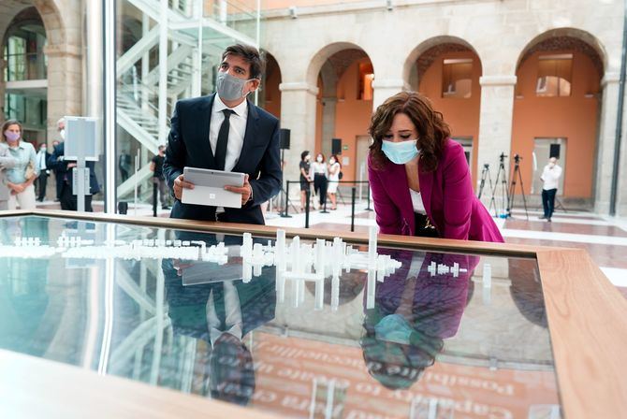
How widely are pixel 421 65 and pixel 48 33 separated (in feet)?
41.8

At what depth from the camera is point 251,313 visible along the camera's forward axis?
3.19ft

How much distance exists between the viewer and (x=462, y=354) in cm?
78

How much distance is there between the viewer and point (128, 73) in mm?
11539

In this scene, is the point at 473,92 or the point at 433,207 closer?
the point at 433,207

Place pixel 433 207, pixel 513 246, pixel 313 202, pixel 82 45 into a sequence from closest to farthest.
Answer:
pixel 513 246, pixel 433 207, pixel 82 45, pixel 313 202

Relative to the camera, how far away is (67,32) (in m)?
12.8

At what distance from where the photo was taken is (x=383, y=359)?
748 mm

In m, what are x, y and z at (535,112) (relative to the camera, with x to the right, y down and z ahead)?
(7.96, -3.47, 18.08)

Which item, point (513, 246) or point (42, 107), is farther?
point (42, 107)

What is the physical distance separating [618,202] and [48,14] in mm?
15635

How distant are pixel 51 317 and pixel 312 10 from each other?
54.0ft

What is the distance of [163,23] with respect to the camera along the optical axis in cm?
1127

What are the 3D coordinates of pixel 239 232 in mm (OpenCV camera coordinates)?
(-319, 98, 2166)

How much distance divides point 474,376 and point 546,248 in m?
1.37

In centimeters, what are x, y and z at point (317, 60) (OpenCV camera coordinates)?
(14, -485, 1641)

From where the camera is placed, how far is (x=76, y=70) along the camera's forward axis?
13.0 metres

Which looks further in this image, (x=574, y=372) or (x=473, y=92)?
(x=473, y=92)

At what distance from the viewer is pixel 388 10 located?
15203mm

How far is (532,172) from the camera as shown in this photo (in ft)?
59.6

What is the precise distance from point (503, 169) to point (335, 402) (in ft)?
46.9

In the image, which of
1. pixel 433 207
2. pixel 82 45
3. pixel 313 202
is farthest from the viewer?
pixel 313 202

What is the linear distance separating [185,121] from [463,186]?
4.63 feet
